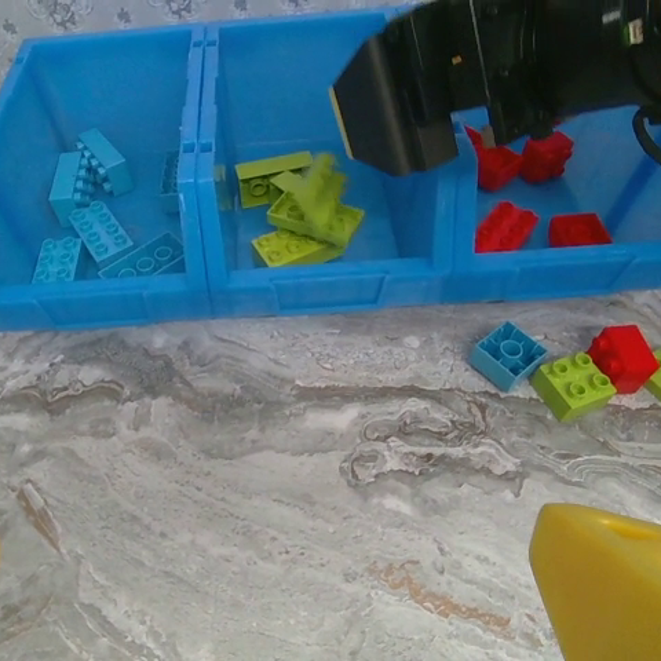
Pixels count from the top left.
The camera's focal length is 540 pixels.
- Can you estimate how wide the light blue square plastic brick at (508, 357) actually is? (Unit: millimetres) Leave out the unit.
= 35
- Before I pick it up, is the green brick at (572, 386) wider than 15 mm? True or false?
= true
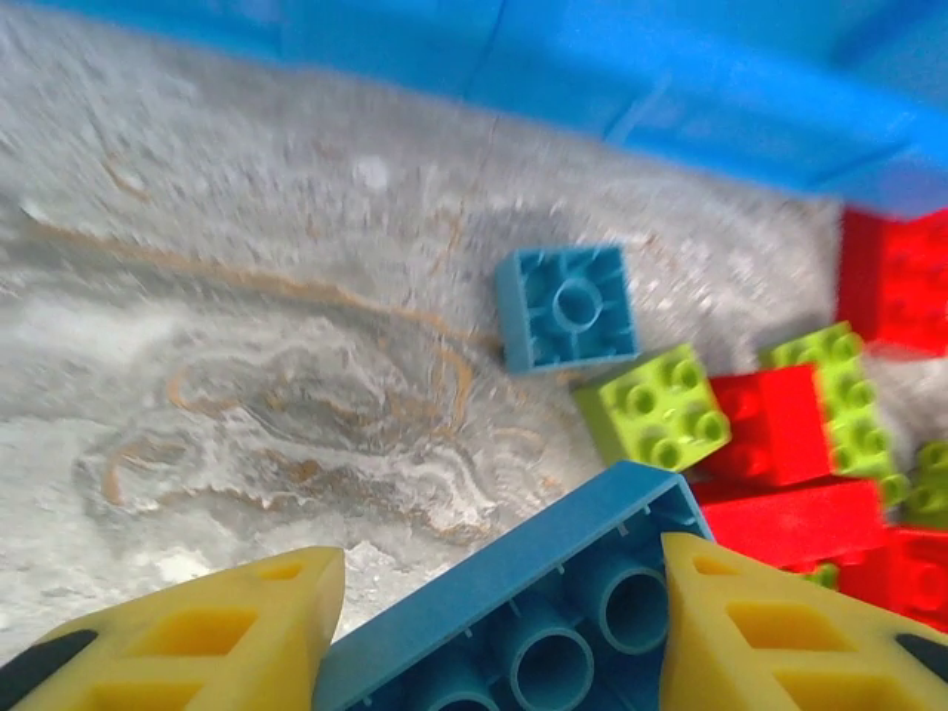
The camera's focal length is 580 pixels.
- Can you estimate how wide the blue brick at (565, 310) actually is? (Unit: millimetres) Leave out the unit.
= 35
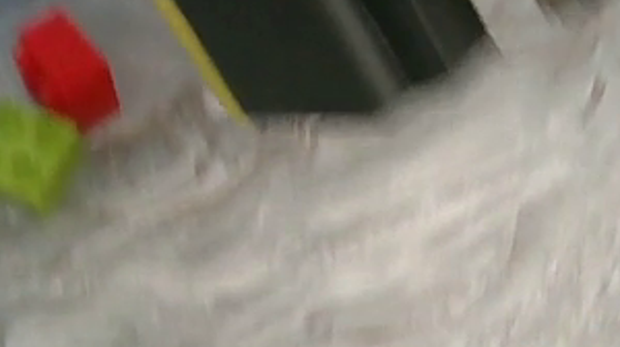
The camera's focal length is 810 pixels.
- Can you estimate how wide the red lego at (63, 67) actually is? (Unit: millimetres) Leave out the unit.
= 29
